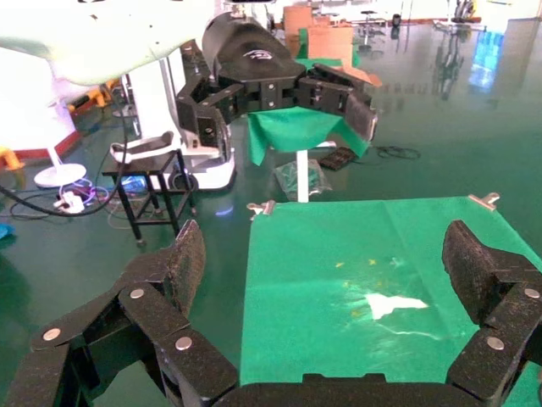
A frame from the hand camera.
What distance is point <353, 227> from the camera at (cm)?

78.9 centimetres

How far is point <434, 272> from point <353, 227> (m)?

0.192 metres

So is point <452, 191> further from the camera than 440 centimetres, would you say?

nope

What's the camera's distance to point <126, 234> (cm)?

189.4 centimetres

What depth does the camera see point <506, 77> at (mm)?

3674 millimetres

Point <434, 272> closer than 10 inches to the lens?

nope

